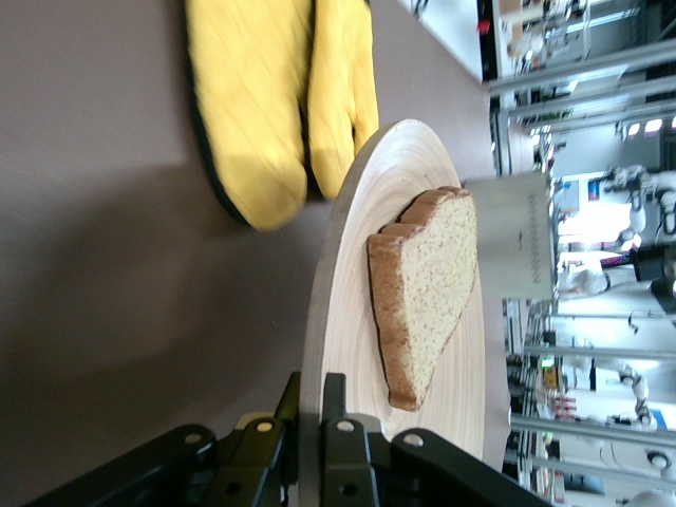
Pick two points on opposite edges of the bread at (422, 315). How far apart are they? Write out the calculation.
True size ≈ 12.5 cm
Opposite edges: (420, 195), (425, 397)
Size in pixels = √((425 - 420)² + (397 - 195)²) = 202 px
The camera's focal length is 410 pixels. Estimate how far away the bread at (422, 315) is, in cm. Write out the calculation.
Distance from the camera = focal length × true size / size in pixels = 410 × 12.5 / 202 = 25.4 cm
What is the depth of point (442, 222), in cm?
25.4
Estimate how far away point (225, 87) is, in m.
0.240
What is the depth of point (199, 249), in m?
0.236
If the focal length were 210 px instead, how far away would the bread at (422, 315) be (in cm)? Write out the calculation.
Distance from the camera = focal length × true size / size in pixels = 210 × 12.5 / 202 = 13.0 cm
